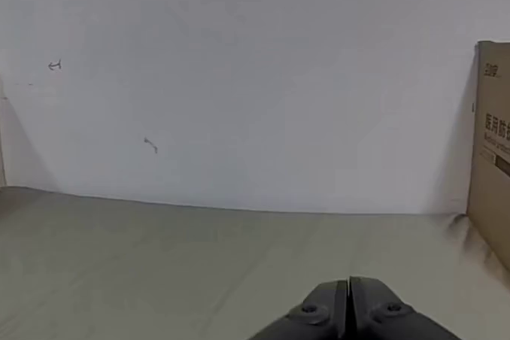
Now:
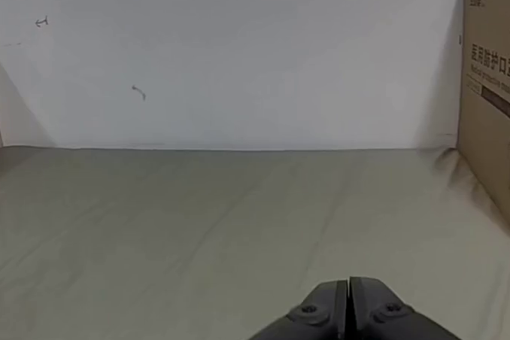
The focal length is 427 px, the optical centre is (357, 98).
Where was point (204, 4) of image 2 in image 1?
[222, 63]
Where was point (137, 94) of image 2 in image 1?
[148, 147]
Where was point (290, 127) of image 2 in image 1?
[303, 189]
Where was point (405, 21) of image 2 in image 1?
[421, 88]
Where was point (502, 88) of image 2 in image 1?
out of view
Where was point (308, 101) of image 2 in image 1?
[322, 164]
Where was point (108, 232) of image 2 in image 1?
[121, 290]
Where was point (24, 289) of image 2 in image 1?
out of view
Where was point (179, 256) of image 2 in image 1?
[197, 320]
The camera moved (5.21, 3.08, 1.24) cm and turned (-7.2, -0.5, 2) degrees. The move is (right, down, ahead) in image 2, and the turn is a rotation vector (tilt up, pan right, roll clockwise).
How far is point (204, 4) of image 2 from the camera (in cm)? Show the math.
Same point in image 1: (222, 63)
Lens distortion: too large to triangulate
Depth ≈ 109.9 cm
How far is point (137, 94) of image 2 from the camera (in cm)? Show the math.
Same point in image 1: (148, 147)
Lens distortion: too large to triangulate
Depth ≈ 114.3 cm
